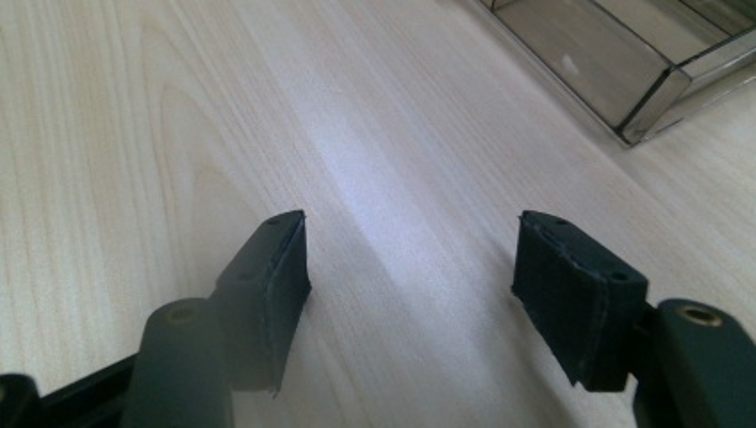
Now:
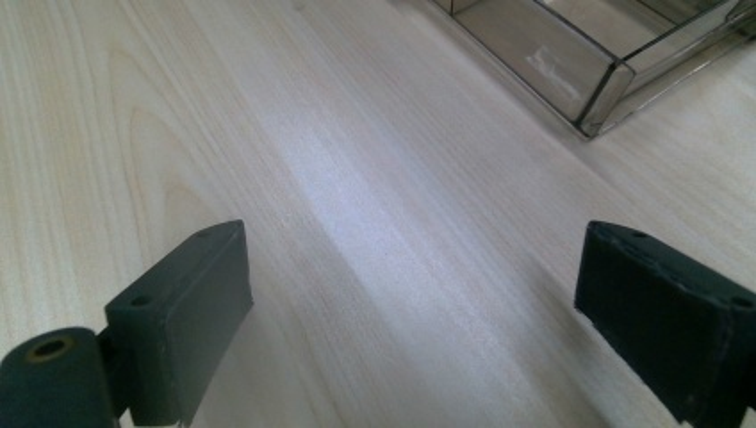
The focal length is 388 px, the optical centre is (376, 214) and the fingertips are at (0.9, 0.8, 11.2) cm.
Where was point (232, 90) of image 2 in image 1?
[265, 72]
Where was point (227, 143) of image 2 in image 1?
[259, 127]
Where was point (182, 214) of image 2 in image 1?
[211, 196]
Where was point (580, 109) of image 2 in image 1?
[623, 115]
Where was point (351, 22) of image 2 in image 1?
[388, 11]
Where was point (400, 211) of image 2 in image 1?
[432, 207]
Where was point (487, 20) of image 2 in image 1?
[529, 18]
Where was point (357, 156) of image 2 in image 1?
[390, 148]
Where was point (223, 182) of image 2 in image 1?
[254, 166]
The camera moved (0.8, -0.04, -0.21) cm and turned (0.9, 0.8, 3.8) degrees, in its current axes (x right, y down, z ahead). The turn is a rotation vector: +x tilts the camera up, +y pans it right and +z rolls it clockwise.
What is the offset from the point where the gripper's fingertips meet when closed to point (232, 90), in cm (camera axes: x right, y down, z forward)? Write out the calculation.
Match in image 1: (265, 72)
Lens distortion: small
With the camera's turn undone = (265, 72) rotated by (-0.9, -0.8, -3.8) degrees = (251, 86)
Parallax in x = 251 − 232 = 19 px
Pixels from centre = 251 − 376 = -125 px
Depth = (focal length × move right − pixels from centre × move ahead) ÷ parallax = (388 × 0.8 − (-125) × (-0.21)) ÷ 19 = (310.4 − 26.25) ÷ 19 = 284.15 ÷ 19 = 15.0 cm
Right of the camera = (x − centre x) × depth ÷ focal length = (232 − 376) × 15.0 ÷ 388 = -5.6 cm
Down from the camera = (y − centre y) × depth ÷ focal length = (90 − 214) × 15.0 ÷ 388 = -4.8 cm
Offset = (right, down, depth) − fingertips = (-5.6, -4.8, 15.0) − (0.9, 0.8, 11.2) = (-6.5, -5.6, 3.8) cm
If I closed now, would that point be between the fingertips? no
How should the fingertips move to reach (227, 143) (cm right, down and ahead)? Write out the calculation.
Match in image 1: (259, 127)
Lens distortion: small
With the camera's turn undone = (259, 127) rotated by (-0.9, -0.8, -3.8) degrees = (248, 141)
Parallax in x = 248 − 227 = 21 px
Pixels from centre = 248 − 376 = -128 px
Depth = (focal length × move right − pixels from centre × move ahead) ÷ parallax = (388 × 0.8 − (-128) × (-0.21)) ÷ 21 = (310.4 − 26.88) ÷ 21 = 283.52 ÷ 21 = 13.5 cm
Right of the camera = (x − centre x) × depth ÷ focal length = (227 − 376) × 13.5 ÷ 388 = -5.2 cm
Down from the camera = (y − centre y) × depth ÷ focal length = (143 − 214) × 13.5 ÷ 388 = -2.5 cm
Offset = (right, down, depth) − fingertips = (-5.2, -2.5, 13.5) − (0.9, 0.8, 11.2) = (-6.1, -3.3, 2.3) cm
If I closed now, would that point be between the fingertips? no
